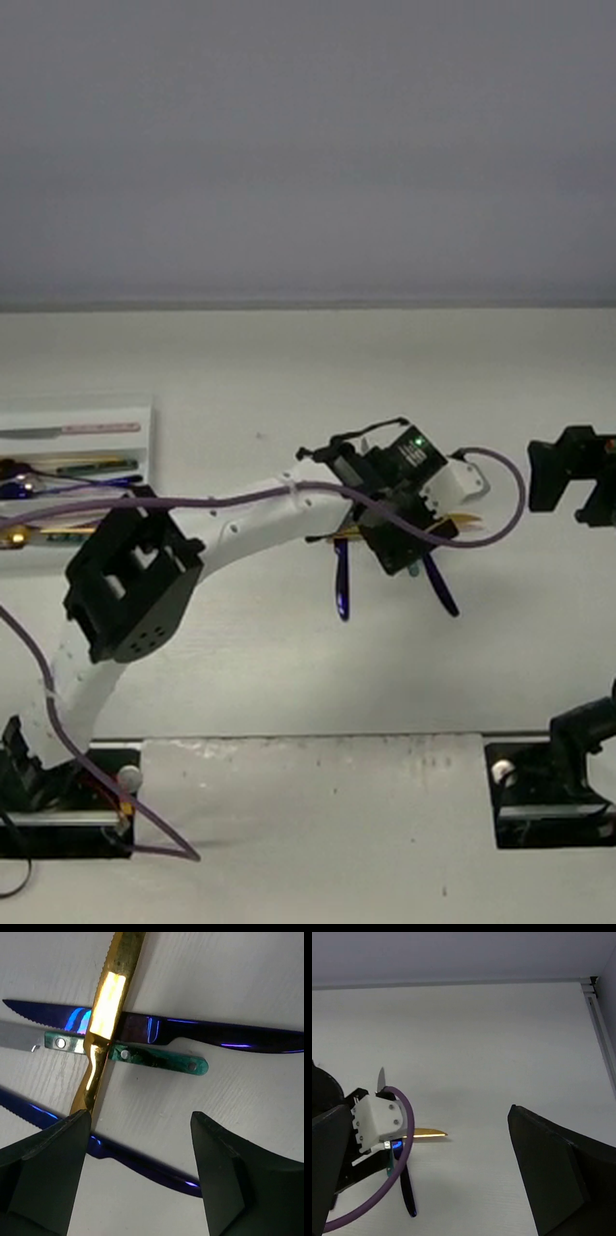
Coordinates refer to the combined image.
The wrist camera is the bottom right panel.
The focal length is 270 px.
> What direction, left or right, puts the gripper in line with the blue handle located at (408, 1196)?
Left.
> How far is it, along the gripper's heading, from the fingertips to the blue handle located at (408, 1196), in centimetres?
5.1 centimetres.
